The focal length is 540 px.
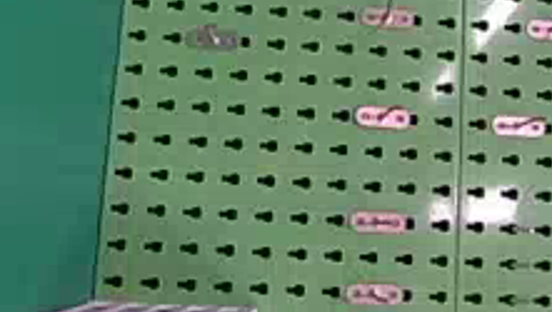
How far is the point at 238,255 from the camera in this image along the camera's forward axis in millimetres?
754

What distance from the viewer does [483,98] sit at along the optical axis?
0.755 metres

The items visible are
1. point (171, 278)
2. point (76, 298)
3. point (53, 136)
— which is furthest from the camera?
point (171, 278)

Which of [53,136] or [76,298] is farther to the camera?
[76,298]

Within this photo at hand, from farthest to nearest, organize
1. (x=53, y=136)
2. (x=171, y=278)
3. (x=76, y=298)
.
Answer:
1. (x=171, y=278)
2. (x=76, y=298)
3. (x=53, y=136)

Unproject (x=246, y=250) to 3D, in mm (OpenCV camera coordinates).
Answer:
(-39, 132, 754)

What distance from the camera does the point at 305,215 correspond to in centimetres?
78.3

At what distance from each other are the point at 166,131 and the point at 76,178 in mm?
141

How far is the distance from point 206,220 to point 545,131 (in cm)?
50.8

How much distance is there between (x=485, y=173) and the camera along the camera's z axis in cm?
74.2

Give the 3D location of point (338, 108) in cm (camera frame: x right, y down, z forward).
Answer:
(9.1, -6.8, 77.0)

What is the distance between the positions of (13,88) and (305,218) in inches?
15.77

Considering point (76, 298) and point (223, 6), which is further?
point (223, 6)

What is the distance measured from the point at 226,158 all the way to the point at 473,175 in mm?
352

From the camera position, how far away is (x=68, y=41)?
26.11 inches

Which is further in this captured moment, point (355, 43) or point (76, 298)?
point (355, 43)

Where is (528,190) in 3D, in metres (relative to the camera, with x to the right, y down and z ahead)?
(0.362, 0.050, 0.734)

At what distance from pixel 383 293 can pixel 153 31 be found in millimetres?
496

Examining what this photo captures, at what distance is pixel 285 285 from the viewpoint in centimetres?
74.3

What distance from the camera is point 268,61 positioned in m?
0.787

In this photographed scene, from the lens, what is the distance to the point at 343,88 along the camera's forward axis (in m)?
0.771

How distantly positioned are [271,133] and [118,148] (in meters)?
0.213

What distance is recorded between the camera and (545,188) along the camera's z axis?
73.2 centimetres
